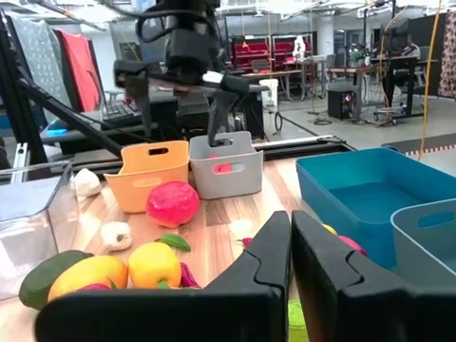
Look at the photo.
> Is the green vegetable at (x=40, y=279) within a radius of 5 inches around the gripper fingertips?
No
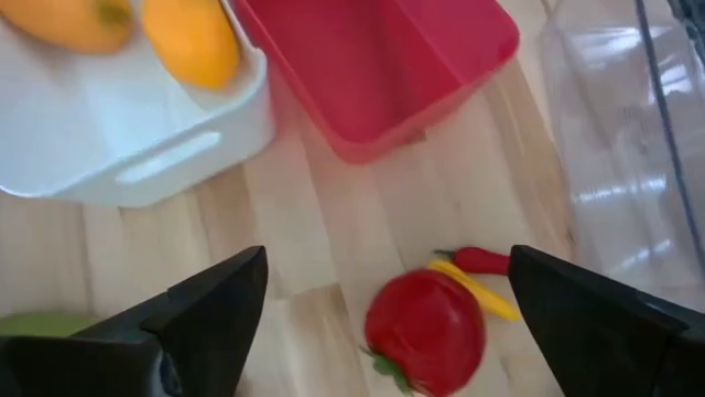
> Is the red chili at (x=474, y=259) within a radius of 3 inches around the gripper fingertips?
No
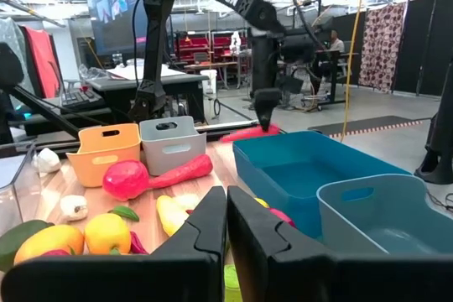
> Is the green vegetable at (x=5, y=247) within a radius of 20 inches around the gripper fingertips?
Yes
